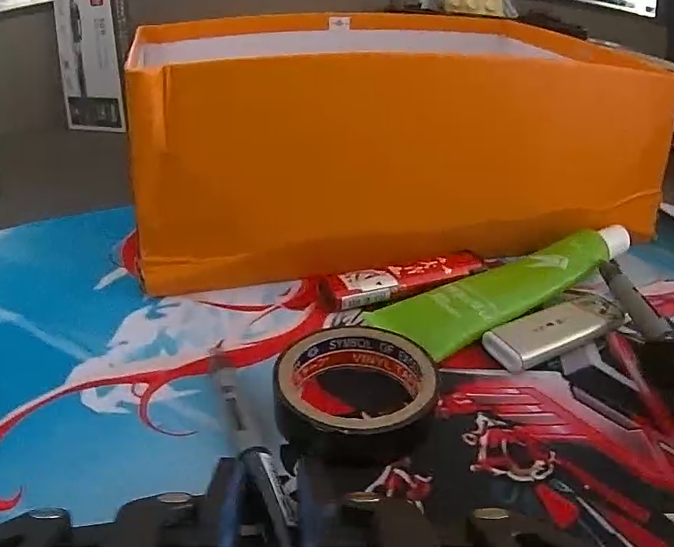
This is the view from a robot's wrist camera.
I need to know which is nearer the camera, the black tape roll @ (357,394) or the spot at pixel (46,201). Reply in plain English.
In the depth comparison of the black tape roll @ (357,394) and the spot at pixel (46,201), the closer one is the black tape roll @ (357,394).
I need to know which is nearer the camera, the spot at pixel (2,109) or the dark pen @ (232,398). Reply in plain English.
In the depth comparison of the spot at pixel (2,109) and the dark pen @ (232,398), the closer one is the dark pen @ (232,398).
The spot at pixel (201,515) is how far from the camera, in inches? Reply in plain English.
The distance from the camera to the spot at pixel (201,515) is 3.8 in.
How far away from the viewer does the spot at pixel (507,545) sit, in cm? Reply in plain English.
The z-distance from the camera to the spot at pixel (507,545) is 8.0 cm.
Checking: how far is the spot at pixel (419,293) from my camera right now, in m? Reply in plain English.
The estimated depth of the spot at pixel (419,293) from the camera is 0.256 m.
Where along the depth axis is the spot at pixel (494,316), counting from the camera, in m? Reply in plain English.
Looking through the camera, the spot at pixel (494,316) is about 0.233 m away.
